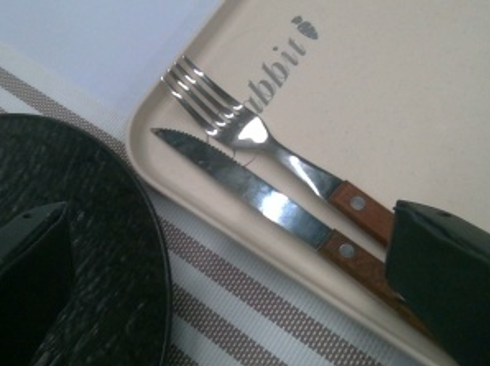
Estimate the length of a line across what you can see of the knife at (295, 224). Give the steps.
Real size ≈ 1.3 cm
Edge pixels: (290, 232), (306, 211)
Size in pixels = sqrt((306 - 290)^2 + (232 - 211)^2) = 26 px
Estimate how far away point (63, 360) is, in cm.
16.0
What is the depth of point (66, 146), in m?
0.187
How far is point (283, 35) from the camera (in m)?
0.206
